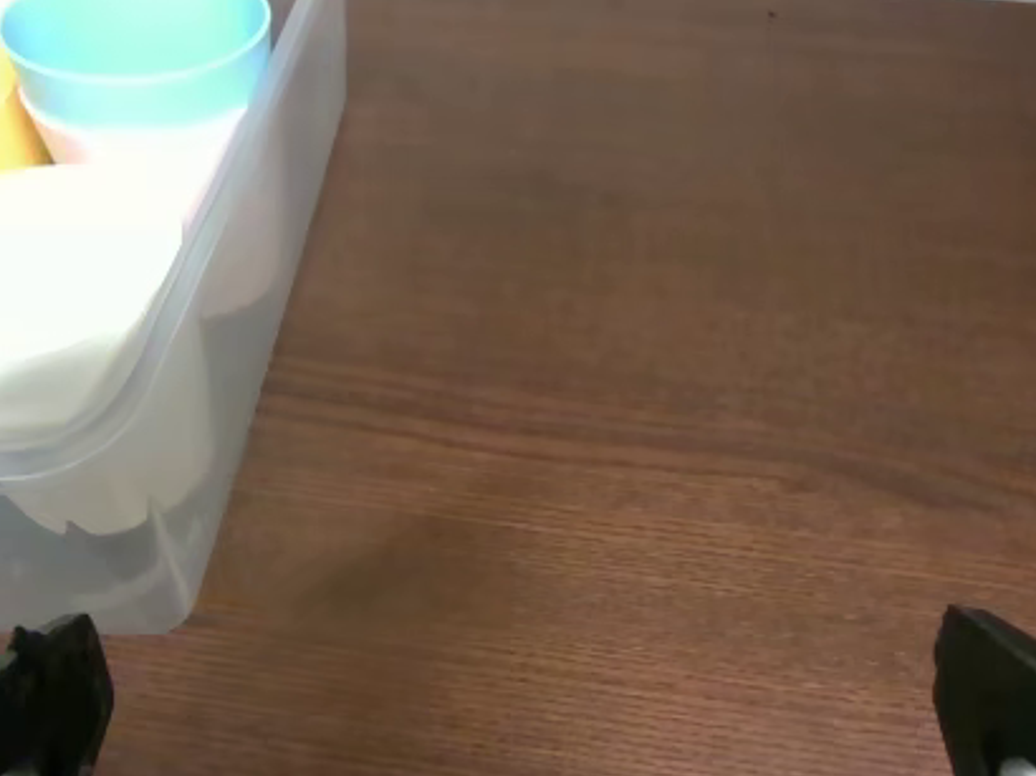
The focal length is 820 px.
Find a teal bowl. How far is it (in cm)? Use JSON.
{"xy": [137, 41], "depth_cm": 26.5}
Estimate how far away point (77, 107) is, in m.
0.23
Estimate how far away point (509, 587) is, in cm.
24.4
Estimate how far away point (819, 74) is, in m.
0.47
